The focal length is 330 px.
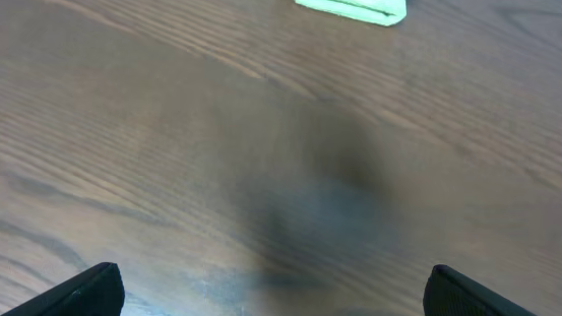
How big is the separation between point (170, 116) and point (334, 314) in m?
0.25

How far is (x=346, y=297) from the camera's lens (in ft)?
0.95

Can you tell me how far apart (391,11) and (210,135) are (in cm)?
26.8

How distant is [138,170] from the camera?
310 millimetres

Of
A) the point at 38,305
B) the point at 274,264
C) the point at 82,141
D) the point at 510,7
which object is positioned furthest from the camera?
the point at 510,7

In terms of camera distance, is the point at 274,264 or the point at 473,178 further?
the point at 473,178

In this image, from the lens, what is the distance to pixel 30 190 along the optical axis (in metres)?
0.29

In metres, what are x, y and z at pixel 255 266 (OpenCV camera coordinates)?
(-0.023, 0.096, 0.290)

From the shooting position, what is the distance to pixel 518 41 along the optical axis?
1.466 feet

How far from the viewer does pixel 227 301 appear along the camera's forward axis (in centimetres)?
27.6

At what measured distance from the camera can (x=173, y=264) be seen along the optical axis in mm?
282

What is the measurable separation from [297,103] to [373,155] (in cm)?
9.9

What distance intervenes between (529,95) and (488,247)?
0.21m

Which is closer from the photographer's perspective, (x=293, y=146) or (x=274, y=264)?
(x=274, y=264)

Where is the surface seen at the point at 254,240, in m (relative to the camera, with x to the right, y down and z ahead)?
(-0.024, 0.075, 0.299)

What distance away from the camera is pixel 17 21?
360mm

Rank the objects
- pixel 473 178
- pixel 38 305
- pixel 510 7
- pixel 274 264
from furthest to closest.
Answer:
pixel 510 7
pixel 473 178
pixel 274 264
pixel 38 305

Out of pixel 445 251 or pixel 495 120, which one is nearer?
pixel 445 251

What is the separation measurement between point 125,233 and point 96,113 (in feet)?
0.42

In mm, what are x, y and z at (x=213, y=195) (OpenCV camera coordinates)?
(-64, 36, 310)

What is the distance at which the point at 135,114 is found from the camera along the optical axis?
33.3 cm

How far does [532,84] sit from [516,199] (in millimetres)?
164

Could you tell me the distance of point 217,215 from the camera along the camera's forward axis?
0.30 m
